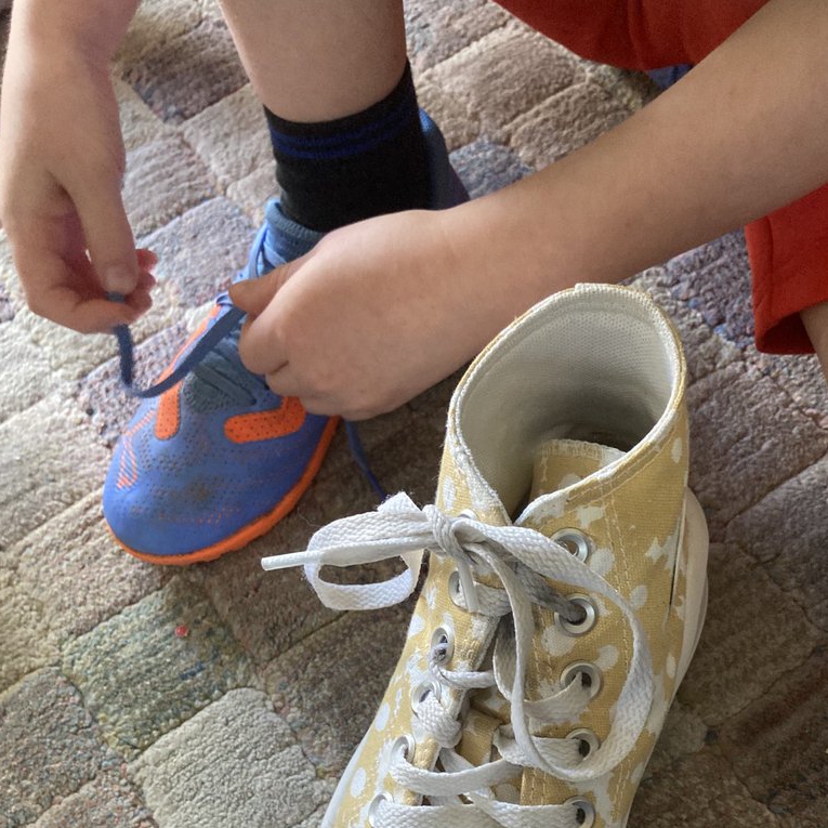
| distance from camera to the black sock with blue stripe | 58 cm |
